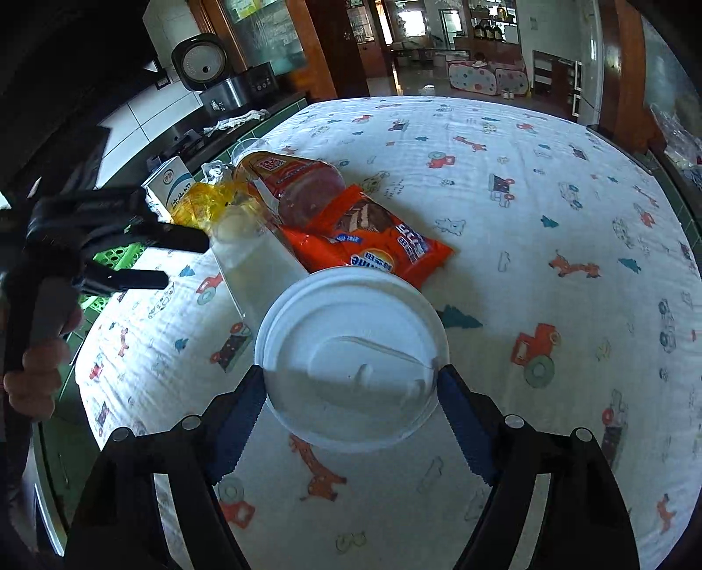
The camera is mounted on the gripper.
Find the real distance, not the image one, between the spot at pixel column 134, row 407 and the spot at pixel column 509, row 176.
0.459 metres or so.
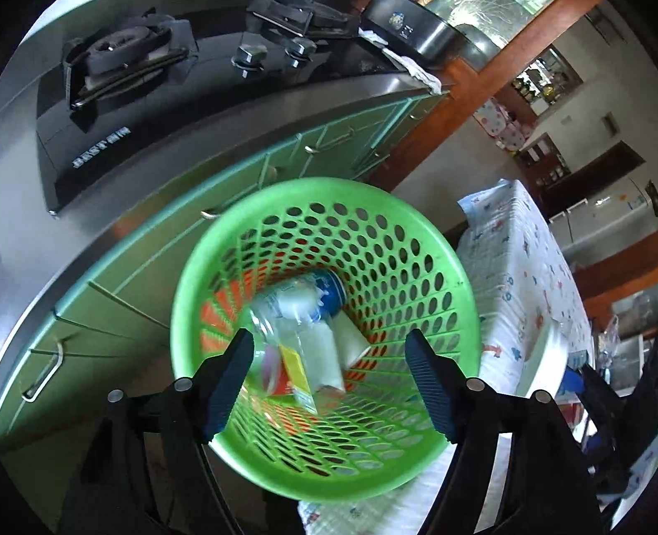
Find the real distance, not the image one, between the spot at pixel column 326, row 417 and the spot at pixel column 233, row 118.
0.370 metres or so.
